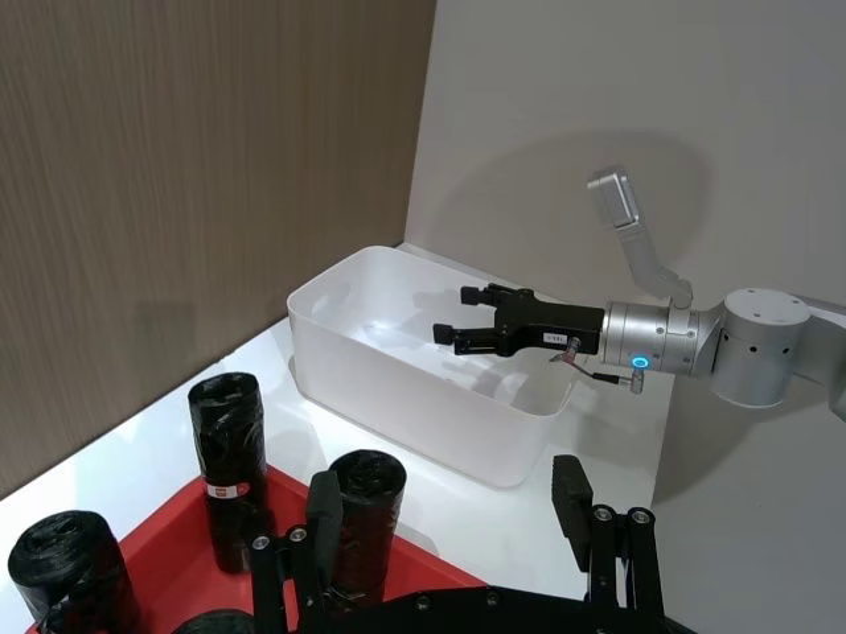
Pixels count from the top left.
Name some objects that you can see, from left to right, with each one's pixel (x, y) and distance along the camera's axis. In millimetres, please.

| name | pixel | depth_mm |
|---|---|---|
| black plastic bag roll | [69, 571] | 253 |
| red tray | [175, 575] | 393 |
| black plastic bag roll | [226, 410] | 340 |
| white plastic bin | [365, 349] | 492 |
| black plastic bag roll | [372, 482] | 311 |

